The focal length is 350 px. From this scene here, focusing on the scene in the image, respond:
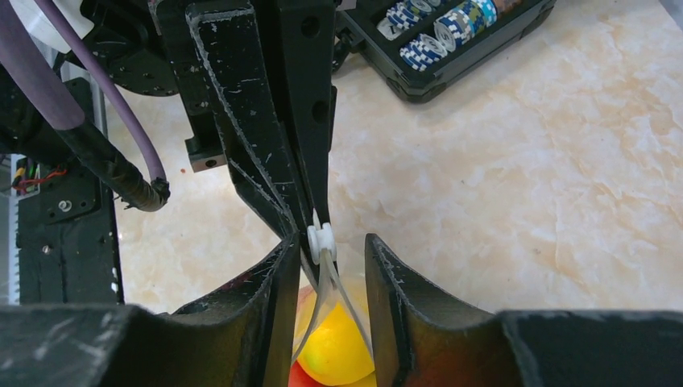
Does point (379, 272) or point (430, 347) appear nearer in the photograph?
point (430, 347)

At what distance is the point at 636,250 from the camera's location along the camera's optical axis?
1.109ft

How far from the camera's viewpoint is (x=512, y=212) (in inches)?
14.27

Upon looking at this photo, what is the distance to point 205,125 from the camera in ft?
0.59

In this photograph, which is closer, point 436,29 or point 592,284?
point 592,284

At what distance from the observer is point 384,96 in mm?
419

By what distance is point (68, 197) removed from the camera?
419 mm

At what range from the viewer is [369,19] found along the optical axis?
391 mm

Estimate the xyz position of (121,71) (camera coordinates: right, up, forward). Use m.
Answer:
(-0.145, 0.082, 0.226)

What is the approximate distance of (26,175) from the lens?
1.445 feet

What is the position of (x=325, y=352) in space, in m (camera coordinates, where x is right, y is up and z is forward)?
(-0.010, -0.098, 0.218)

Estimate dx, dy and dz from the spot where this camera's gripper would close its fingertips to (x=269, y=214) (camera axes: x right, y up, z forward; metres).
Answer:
(-0.033, 0.011, 0.031)

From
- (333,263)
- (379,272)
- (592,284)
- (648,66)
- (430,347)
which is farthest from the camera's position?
(648,66)

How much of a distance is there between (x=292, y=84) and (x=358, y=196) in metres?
0.26

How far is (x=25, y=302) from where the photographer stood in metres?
0.39

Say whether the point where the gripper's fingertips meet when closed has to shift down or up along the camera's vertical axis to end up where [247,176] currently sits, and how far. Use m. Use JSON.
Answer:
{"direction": "up", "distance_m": 0.030}

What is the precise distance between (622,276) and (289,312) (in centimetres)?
36.6

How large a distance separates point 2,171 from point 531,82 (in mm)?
671

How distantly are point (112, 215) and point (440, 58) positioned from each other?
421mm

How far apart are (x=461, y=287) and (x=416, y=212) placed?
88mm

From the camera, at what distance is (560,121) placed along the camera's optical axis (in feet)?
1.26

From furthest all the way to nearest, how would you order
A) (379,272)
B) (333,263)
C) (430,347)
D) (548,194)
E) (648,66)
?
(648,66) → (548,194) → (333,263) → (379,272) → (430,347)

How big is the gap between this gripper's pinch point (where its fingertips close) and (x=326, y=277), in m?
0.02

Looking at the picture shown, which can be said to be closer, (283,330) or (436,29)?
(283,330)

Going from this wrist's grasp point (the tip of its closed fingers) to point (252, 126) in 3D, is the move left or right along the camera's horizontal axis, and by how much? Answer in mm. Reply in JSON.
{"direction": "left", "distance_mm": 30}

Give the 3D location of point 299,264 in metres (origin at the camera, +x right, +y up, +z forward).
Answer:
(-0.017, -0.027, 0.135)

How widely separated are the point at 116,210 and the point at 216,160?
0.31m
